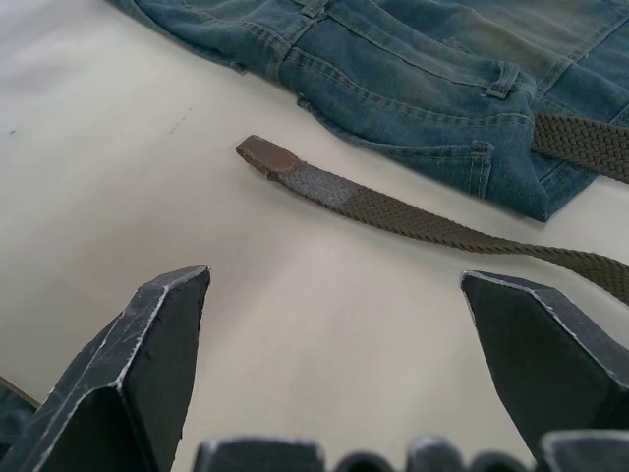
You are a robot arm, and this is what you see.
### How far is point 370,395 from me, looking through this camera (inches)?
Roughly 6.9 inches from the viewpoint.

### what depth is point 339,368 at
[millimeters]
Depth: 182 millimeters.

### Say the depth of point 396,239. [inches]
Roughly 8.7 inches.

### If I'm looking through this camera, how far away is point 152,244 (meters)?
About 0.213 meters.

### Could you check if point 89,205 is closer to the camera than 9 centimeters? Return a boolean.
false

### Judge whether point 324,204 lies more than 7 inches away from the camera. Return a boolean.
true

